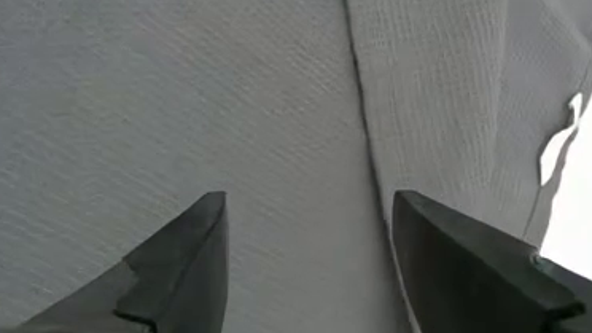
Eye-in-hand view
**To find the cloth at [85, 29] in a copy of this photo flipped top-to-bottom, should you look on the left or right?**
Left.

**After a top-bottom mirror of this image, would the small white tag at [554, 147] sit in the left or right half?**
Right.

